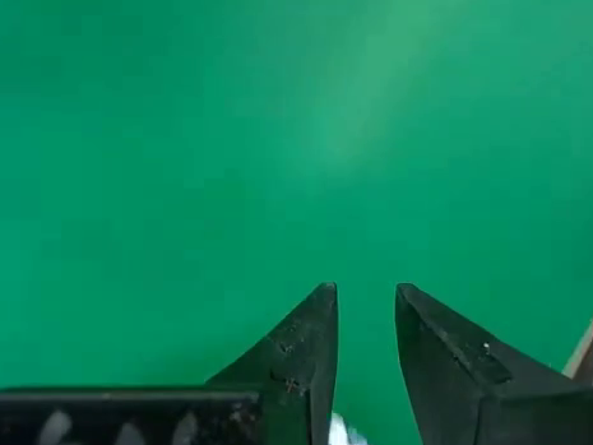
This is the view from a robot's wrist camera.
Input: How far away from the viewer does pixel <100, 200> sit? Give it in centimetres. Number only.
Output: 24.0
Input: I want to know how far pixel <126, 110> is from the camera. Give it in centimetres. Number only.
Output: 23.8
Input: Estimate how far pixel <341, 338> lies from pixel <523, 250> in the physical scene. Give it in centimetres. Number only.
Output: 13.6
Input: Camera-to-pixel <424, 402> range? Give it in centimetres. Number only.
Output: 8.0
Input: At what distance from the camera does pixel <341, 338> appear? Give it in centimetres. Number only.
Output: 25.8
